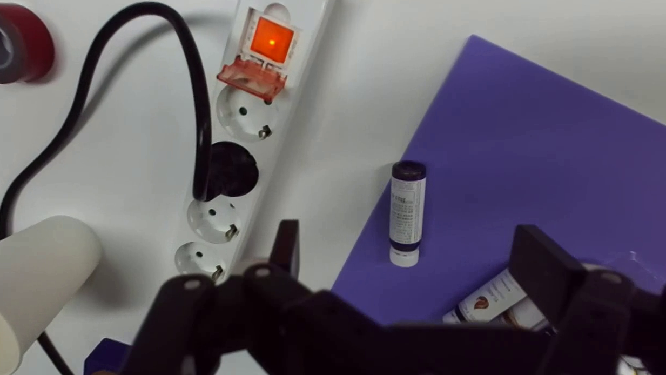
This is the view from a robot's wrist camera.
For this image, determine the depth of the surface at x=145, y=20. [inches]

The distance between the lens and the surface at x=145, y=20 is 10.6 inches.

Can you tell how far the surface at x=630, y=204 is from the camera? [inches]

The distance between the camera and the surface at x=630, y=204 comes out to 11.3 inches.

What is the true 3D distance from the purple mat located at x=531, y=141 to the surface at x=145, y=20? [inches]

The surface at x=145, y=20 lies at a distance from the purple mat located at x=531, y=141 of about 10.9 inches.

Depth reading at the purple mat located at x=531, y=141? [inches]

The range from the camera to the purple mat located at x=531, y=141 is 10.8 inches.

How far does the camera sit from the surface at x=398, y=87? [inches]

Seen from the camera, the surface at x=398, y=87 lies at a depth of 10.7 inches.

Do you think the surface at x=118, y=106 or the surface at x=275, y=279 is closer to the camera?

Of the surface at x=275, y=279 and the surface at x=118, y=106, the one nearer the lens is the surface at x=275, y=279.

Could you estimate how far the surface at x=115, y=294 is from the camera? [inches]

The surface at x=115, y=294 has a depth from the camera of 14.8 inches.

How far into the scene is the surface at x=209, y=247, counting from the camera? [inches]

The depth of the surface at x=209, y=247 is 12.2 inches.

